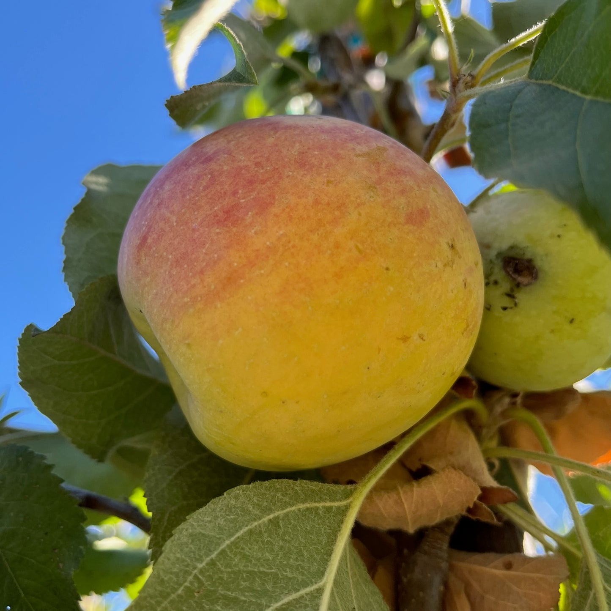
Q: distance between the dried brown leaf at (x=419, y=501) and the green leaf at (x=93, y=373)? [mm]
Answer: Approx. 86 mm
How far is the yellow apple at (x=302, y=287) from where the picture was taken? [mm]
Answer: Approx. 168 mm
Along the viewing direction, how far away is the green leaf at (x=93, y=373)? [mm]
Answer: Approx. 219 mm
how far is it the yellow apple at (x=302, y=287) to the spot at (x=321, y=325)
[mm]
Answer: Approx. 8 mm
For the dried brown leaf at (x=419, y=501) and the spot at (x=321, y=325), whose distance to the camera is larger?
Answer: The dried brown leaf at (x=419, y=501)
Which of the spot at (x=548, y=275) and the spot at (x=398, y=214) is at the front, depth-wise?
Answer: The spot at (x=398, y=214)
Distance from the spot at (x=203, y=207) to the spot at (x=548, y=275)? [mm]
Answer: Approx. 83 mm
